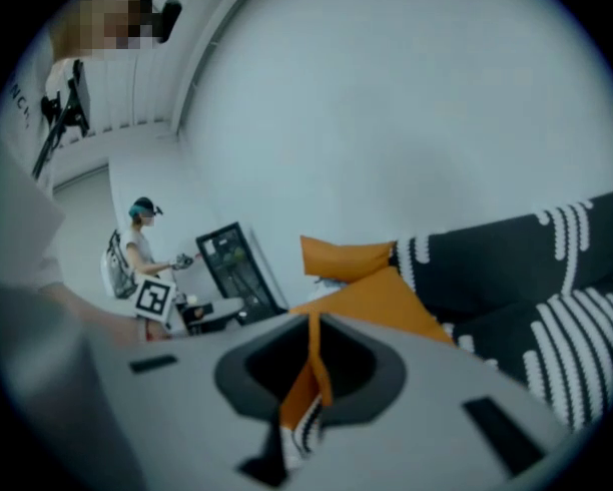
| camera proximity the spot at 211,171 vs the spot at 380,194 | the spot at 380,194 |
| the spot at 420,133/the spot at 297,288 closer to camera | the spot at 420,133 |
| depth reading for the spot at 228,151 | 102.4 centimeters |
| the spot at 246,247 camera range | 115.6 centimeters |
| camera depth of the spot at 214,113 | 96.4 centimeters |
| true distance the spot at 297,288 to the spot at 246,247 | 51.5 centimeters |
